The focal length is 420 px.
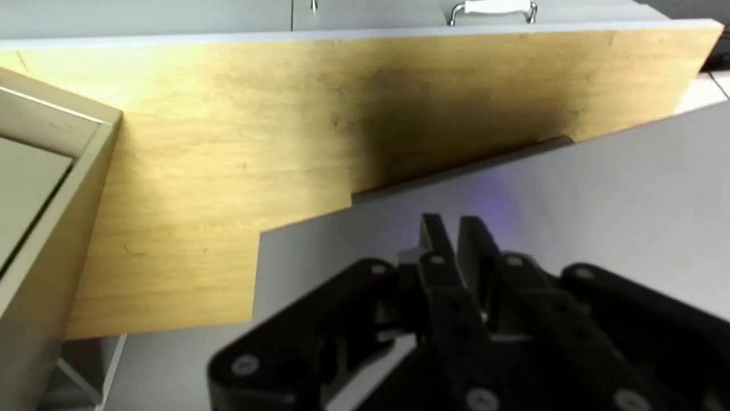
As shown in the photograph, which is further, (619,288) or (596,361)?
(619,288)

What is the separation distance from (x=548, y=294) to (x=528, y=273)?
0.018m

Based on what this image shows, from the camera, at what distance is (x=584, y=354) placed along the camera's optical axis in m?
0.084

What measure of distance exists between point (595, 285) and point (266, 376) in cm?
9.0

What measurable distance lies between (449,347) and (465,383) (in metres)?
0.012

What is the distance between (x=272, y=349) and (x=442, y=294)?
0.141ft

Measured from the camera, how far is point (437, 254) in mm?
134

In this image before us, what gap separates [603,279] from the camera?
118mm

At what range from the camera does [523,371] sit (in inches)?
3.52

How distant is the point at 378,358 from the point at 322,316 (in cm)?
2.9

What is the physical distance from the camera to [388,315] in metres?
0.124

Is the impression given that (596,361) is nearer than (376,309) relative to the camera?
Yes

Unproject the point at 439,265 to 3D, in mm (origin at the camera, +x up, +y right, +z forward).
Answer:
(-18, 22, 126)

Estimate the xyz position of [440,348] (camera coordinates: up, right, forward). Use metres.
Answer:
(-0.029, 0.015, 0.087)

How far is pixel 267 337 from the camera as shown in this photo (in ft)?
0.314

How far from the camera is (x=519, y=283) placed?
4.55 inches

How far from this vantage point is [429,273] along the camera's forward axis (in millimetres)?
123

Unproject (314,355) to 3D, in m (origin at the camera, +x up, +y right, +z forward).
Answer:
(-0.033, -0.012, 0.094)

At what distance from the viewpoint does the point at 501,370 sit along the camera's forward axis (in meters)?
0.089
